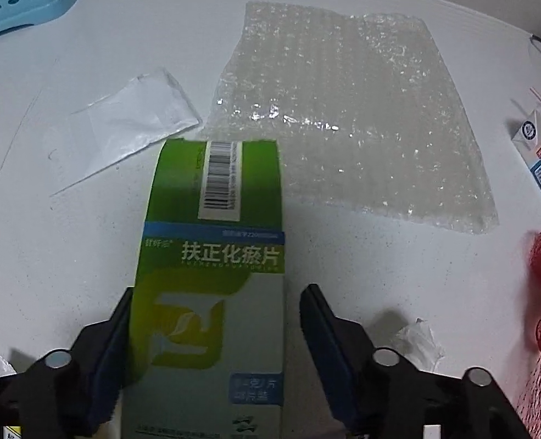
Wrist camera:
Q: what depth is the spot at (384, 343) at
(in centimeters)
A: It's roughly 14.5 centimeters from the lens.
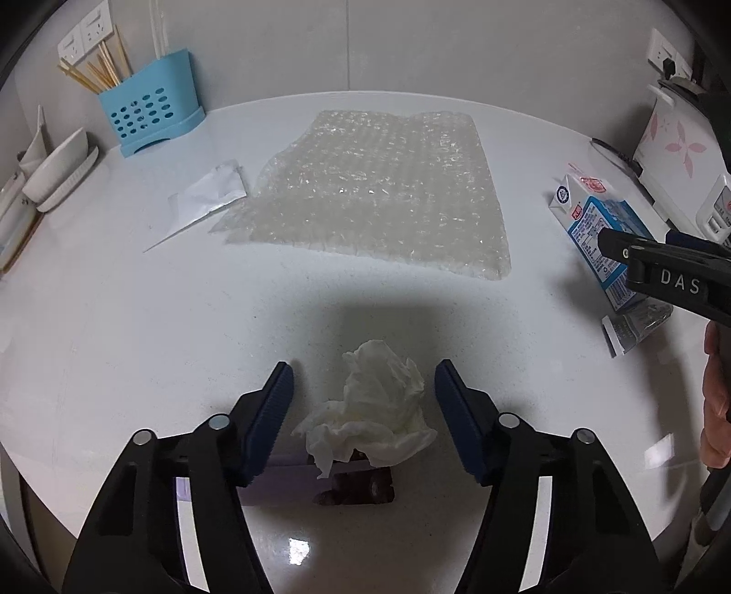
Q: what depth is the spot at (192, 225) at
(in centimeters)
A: It's roughly 18.2 centimeters from the lens.
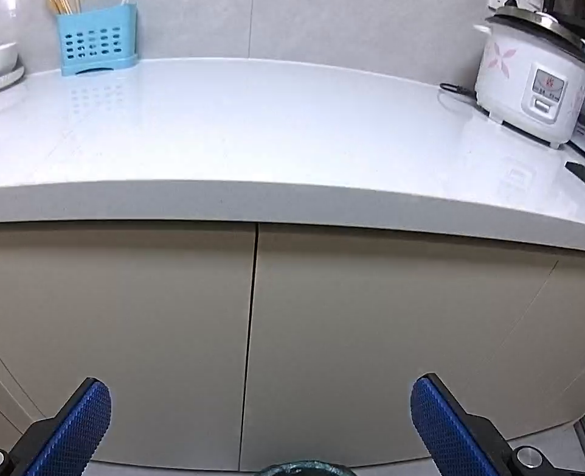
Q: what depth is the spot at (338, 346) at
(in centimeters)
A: It's roughly 45.2 centimeters from the lens.
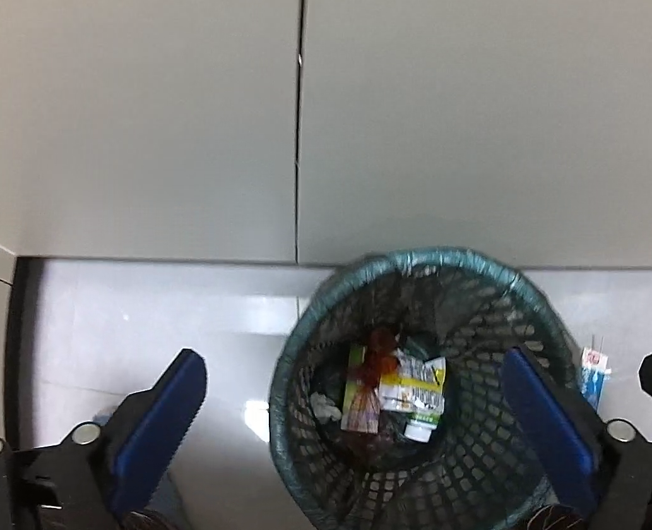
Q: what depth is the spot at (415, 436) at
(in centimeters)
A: It's roughly 48.6 centimeters from the lens.
